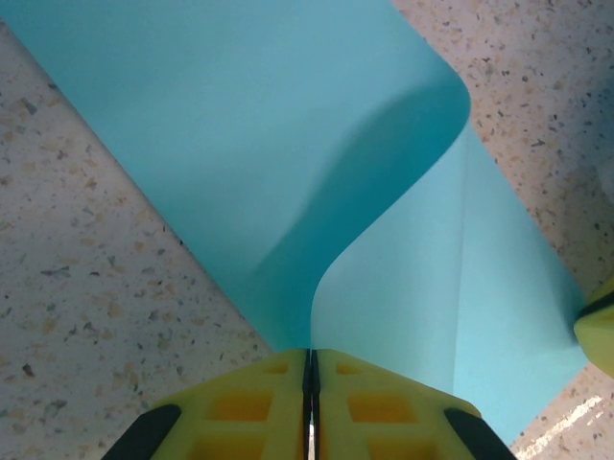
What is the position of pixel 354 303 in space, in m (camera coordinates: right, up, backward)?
(0.015, -0.023, -0.115)

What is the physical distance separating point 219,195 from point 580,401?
144mm

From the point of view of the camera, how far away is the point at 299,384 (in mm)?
70

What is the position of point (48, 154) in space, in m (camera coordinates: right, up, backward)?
(-0.068, 0.020, -0.097)

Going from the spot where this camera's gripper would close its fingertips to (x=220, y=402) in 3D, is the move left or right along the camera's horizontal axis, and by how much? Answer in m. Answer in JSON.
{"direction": "left", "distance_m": 0.017}

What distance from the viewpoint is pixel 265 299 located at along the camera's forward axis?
10.9 cm

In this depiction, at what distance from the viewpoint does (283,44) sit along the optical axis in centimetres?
11.0

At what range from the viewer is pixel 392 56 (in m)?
0.12

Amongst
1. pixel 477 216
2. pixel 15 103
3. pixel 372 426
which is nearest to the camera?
pixel 372 426

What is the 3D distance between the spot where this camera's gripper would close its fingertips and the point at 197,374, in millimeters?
35

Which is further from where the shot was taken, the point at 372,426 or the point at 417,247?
the point at 417,247

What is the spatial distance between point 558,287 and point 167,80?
0.14 metres

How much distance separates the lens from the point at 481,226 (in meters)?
0.12

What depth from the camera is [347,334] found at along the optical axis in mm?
115

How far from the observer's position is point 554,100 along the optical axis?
129 millimetres

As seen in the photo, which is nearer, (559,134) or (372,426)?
(372,426)

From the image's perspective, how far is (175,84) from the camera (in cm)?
10.3

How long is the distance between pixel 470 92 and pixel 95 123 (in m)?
0.12

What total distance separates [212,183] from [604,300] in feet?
0.44

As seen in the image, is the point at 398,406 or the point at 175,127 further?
the point at 175,127

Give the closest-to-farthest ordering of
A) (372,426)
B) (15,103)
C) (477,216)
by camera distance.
1. (372,426)
2. (15,103)
3. (477,216)

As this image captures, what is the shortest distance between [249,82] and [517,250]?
4.06 inches

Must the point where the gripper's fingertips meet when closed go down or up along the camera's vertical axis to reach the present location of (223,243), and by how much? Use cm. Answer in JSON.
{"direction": "up", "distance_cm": 3.0}

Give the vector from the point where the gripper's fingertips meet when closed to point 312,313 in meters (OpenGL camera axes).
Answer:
(0.000, 0.009, -0.019)

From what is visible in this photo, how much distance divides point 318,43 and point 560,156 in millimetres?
93

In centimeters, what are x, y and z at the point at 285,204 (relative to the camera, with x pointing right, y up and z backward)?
(-0.6, 0.7, -11.0)

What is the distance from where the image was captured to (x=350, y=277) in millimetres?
115
